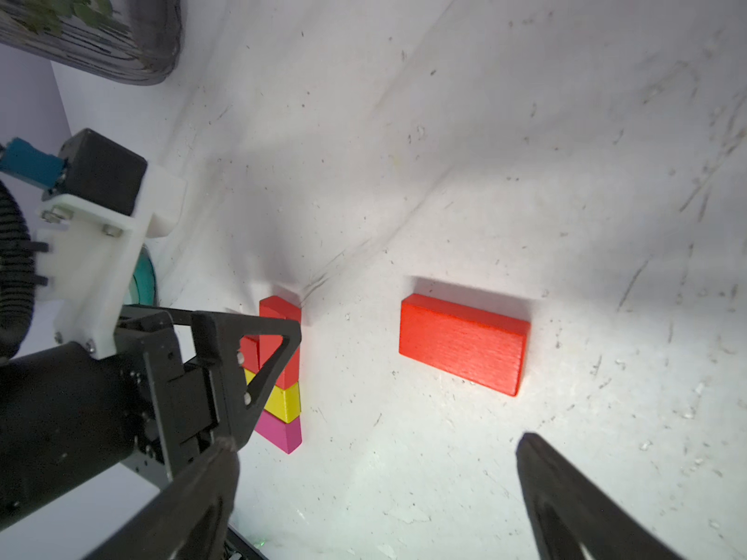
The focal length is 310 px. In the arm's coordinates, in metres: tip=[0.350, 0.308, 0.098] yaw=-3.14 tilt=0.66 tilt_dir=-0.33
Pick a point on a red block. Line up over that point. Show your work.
Red block: pixel (465, 341)
Where the gripper would land: (460, 360)
Gap right in the picture ≈ 0.002 m
Gap up in the picture ≈ 0.010 m
Picture right, in the arm's axes = (cos(yaw), sin(yaw)) = (cos(-3.14), sin(-3.14)) = (-1.000, -0.002)
Picture up, in the arm's axes = (-sin(yaw), cos(yaw)) = (0.002, -1.000)
Move = gap right × picture right + gap up × picture up = 0.002 × (-1.000, -0.002) + 0.010 × (0.002, -1.000) = (-0.002, -0.010) m
Goal = tip + move = (0.350, 0.308) + (-0.002, -0.010) = (0.348, 0.298) m
Length of the move = √((-0.002)² + (-0.010)²) = 0.010 m
Lined up before the move (within 0.02 m)? 0.010 < 0.02, so yes
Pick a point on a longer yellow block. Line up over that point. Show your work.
Longer yellow block: pixel (282, 405)
Where the gripper would land: (460, 360)
Gap right in the picture ≈ -0.137 m
Gap up in the picture ≈ -0.083 m
Picture right, in the arm's axes = (cos(yaw), sin(yaw)) = (cos(-3.14), sin(-3.14)) = (-1.000, -0.002)
Picture up, in the arm's axes = (-sin(yaw), cos(yaw)) = (0.002, -1.000)
Move = gap right × picture right + gap up × picture up = -0.137 × (-1.000, -0.002) + (-0.083) × (0.002, -1.000) = (0.137, 0.083) m
Goal = tip + move = (0.350, 0.308) + (0.137, 0.083) = (0.487, 0.391) m
Length of the move = √(0.137² + 0.083²) = 0.160 m
Lined up before the move (within 0.02 m)? 0.160 ≥ 0.02, so no
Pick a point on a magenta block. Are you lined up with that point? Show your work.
Magenta block: pixel (285, 434)
Where the gripper would land: (460, 360)
Gap right in the picture ≈ -0.137 m
Gap up in the picture ≈ -0.108 m
Picture right, in the arm's axes = (cos(yaw), sin(yaw)) = (cos(-3.14), sin(-3.14)) = (-1.000, -0.002)
Picture up, in the arm's axes = (-sin(yaw), cos(yaw)) = (0.002, -1.000)
Move = gap right × picture right + gap up × picture up = -0.137 × (-1.000, -0.002) + (-0.108) × (0.002, -1.000) = (0.137, 0.108) m
Goal = tip + move = (0.350, 0.308) + (0.137, 0.108) = (0.487, 0.416) m
Length of the move = √(0.137² + 0.108²) = 0.174 m
Lined up (within 0.02 m)? 0.174 ≥ 0.02, so no
